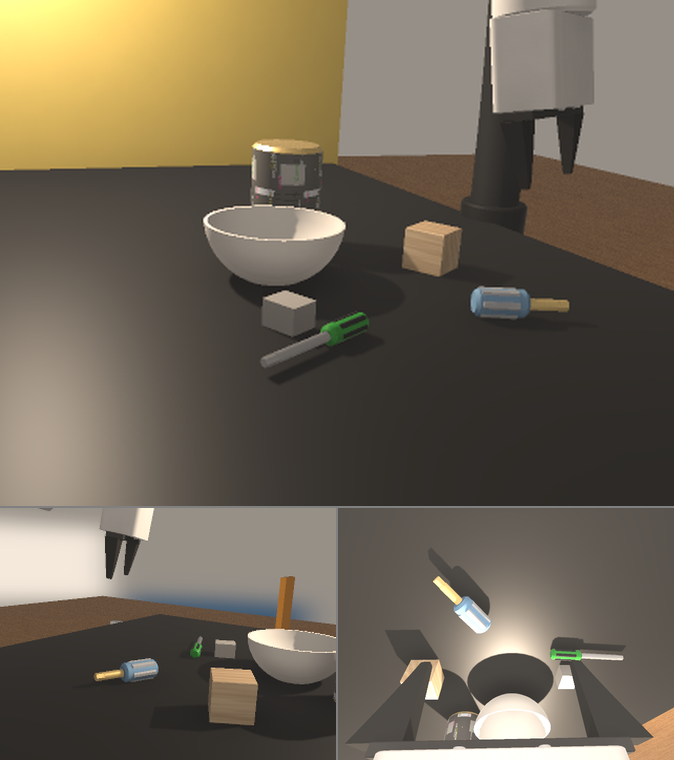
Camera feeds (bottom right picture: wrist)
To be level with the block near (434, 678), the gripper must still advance 7.2 cm.
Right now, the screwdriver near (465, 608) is 11.3 cm from the gripper tips.
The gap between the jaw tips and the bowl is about 30.5 cm.
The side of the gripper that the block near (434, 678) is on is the left.
